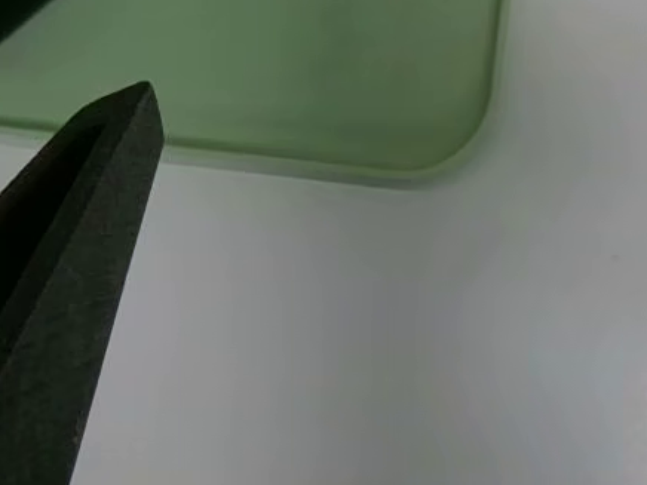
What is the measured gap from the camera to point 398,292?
36.1cm

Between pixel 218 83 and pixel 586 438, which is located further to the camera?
pixel 218 83

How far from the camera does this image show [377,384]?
0.362 m

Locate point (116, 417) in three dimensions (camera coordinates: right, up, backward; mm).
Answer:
(-78, -67, -391)

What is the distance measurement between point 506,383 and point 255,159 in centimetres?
12.7

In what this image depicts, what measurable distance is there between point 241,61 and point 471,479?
0.181 meters

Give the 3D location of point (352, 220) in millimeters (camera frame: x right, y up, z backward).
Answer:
(12, 9, -367)

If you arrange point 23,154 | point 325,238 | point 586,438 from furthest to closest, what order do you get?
1. point 23,154
2. point 325,238
3. point 586,438

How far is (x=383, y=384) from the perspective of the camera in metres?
0.361

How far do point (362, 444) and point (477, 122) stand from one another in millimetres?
126

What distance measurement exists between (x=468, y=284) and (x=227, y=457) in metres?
0.112

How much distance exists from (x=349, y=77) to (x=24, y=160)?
0.461 feet

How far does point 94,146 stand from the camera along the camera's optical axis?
11.0 centimetres

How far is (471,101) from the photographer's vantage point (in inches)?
13.96

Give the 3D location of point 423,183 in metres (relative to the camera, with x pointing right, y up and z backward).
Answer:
(0.038, 0.022, -0.360)

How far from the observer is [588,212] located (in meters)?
0.341

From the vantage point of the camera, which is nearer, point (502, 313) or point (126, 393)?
point (502, 313)

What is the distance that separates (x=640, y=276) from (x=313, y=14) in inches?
6.28

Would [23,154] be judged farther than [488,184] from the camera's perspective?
Yes

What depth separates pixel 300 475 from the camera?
36.8 cm

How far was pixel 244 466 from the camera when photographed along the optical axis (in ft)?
1.231

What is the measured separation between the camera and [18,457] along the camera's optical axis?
86 millimetres

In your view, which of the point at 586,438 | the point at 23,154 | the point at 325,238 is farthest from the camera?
the point at 23,154
